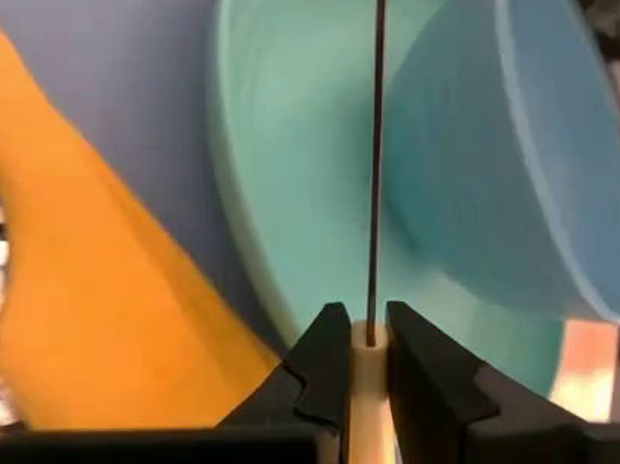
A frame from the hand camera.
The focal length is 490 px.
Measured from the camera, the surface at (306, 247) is 7.3 inches away.
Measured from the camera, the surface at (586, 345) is 15.5 inches away.
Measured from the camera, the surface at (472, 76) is 5.9 inches away.
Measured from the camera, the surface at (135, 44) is 6.2 inches away.
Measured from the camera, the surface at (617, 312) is 7.4 inches away.
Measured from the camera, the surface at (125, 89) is 6.0 inches away.
